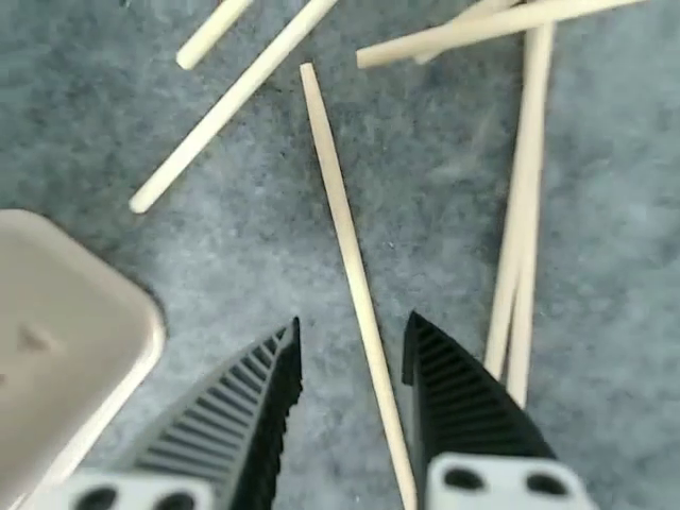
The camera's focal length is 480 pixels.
the tabletop at x=213, y=260 depth: 161 mm
measured depth of point x=512, y=223: 153 mm
point x=563, y=309 camera range: 158 mm
range to point x=266, y=77: 149 mm
point x=649, y=358 observed depth: 160 mm
straight-line distance the tabletop at x=213, y=260 to point x=512, y=223: 98 mm
